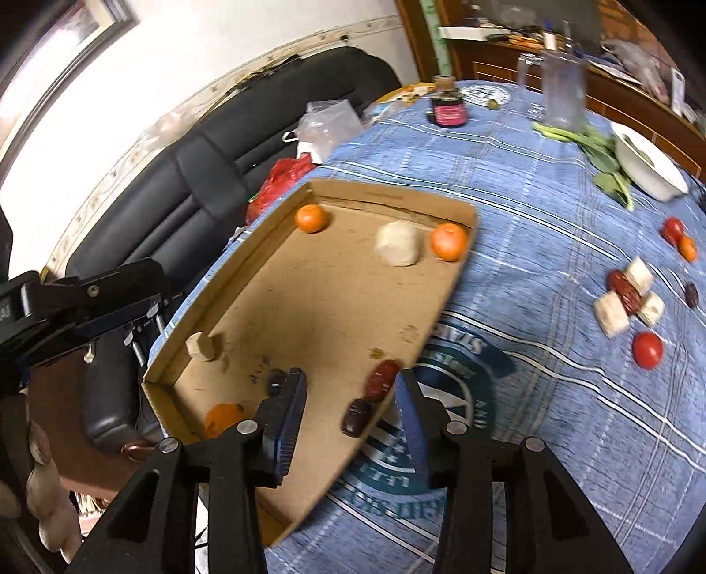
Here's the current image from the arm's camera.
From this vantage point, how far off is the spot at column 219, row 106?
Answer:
81 cm
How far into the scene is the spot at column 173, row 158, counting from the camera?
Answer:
77 cm
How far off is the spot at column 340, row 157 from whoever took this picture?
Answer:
37 cm
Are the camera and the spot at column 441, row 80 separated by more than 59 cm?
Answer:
no
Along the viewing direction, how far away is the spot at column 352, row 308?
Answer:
23 cm
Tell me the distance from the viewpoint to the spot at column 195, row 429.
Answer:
20 cm
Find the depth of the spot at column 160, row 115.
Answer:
74 cm
